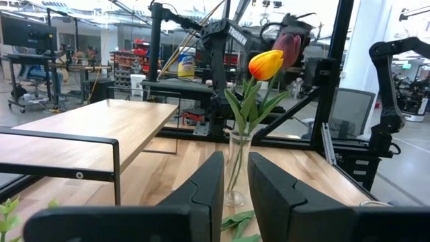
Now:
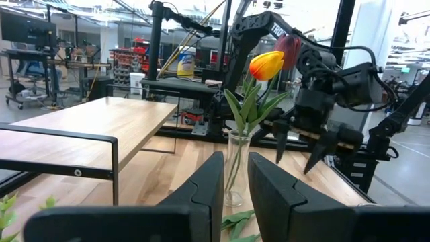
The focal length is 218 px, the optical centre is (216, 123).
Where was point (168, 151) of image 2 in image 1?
[170, 152]
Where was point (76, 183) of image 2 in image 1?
[79, 185]
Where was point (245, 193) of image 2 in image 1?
[247, 193]
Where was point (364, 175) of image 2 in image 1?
[367, 172]
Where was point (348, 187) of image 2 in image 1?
[351, 185]
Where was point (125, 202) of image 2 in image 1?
[127, 203]
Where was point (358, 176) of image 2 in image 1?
[361, 174]
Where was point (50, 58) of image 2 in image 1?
[51, 62]
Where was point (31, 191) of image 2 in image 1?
[34, 194]
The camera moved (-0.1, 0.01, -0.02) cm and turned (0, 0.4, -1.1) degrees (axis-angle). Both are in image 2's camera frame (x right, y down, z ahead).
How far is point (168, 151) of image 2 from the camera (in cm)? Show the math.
In image 1: (170, 152)
Lens distortion: small
Corrected for the turn = (170, 152) rotated by (0, -0.4, 1.1) degrees = (168, 151)
Parallax in x = 168 - 168 = 0 px, too small to triangulate
Depth ≈ 63.1 cm
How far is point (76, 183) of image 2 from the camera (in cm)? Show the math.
In image 1: (79, 185)
Lens distortion: small
Corrected for the turn = (79, 185) rotated by (0, -0.4, 1.1) degrees = (76, 183)
Parallax in x = 76 - 76 = 0 px, too small to triangulate
Depth ≈ 43.4 cm
